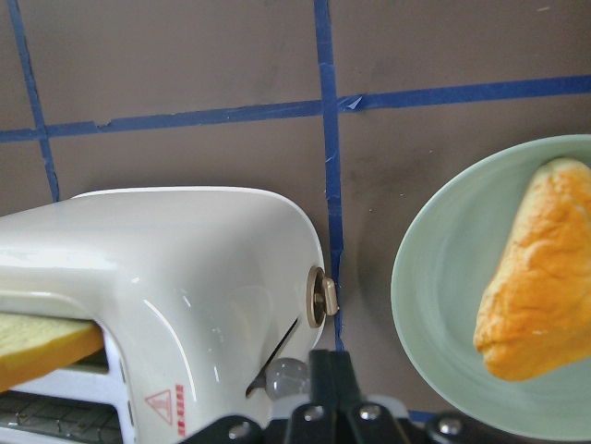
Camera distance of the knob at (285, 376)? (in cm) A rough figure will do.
Close to 18 cm.
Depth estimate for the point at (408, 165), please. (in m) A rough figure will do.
0.28 m, roughly.
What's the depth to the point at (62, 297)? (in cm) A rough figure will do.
About 18 cm from the camera.
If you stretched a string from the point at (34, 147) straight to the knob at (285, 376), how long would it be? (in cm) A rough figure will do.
They're about 31 cm apart.
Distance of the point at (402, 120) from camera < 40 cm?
Yes.
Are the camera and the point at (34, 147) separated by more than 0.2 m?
Yes.
